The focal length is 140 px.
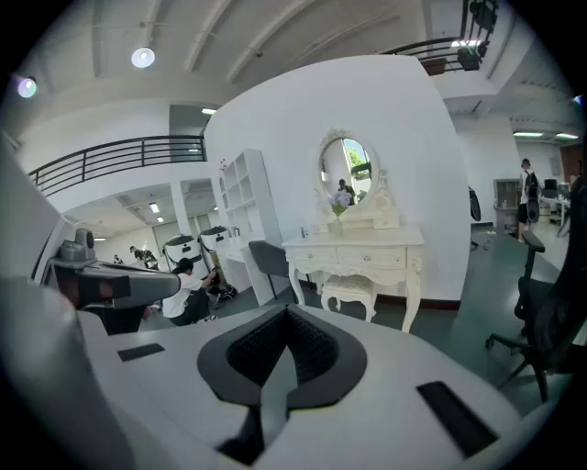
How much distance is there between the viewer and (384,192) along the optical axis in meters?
0.88

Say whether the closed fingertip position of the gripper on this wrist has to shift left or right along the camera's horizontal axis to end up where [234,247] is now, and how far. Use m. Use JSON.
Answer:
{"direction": "left", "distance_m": 0.695}

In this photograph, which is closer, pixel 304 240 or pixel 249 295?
pixel 304 240

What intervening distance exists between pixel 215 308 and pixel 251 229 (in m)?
1.35

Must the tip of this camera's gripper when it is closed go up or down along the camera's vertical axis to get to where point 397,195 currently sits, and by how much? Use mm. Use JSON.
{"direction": "up", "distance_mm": 360}

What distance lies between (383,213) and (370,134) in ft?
1.99

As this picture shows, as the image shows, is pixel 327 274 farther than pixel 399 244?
Yes

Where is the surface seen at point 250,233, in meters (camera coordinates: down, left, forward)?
(-0.069, 0.694, 2.302)

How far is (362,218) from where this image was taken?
95.5 centimetres

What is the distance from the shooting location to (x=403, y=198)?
828 millimetres

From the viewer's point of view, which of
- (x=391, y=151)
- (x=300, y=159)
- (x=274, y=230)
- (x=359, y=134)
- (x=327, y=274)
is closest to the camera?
(x=391, y=151)

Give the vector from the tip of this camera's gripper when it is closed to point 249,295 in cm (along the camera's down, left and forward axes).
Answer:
(78.6, 62.3, 181.7)

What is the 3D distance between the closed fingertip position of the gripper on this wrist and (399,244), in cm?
71.2

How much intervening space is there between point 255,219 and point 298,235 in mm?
877

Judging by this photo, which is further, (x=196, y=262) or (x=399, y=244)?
(x=196, y=262)

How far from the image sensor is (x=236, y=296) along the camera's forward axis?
6.442 feet

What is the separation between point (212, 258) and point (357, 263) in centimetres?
239.9

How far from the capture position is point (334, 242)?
0.86 meters

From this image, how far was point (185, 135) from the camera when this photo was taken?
2.58 metres

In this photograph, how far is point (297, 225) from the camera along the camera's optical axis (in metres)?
1.59

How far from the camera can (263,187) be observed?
1686mm

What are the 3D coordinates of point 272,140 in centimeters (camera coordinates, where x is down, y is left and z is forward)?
(-113.9, 22.6, 145.0)

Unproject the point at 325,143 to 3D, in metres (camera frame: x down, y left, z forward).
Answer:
(-0.802, -0.281, 1.049)

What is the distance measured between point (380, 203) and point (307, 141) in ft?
2.85

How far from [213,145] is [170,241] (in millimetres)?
2204

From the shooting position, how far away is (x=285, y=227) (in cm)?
173.2

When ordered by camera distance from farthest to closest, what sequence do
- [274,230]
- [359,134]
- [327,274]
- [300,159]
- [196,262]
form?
[196,262]
[274,230]
[327,274]
[300,159]
[359,134]
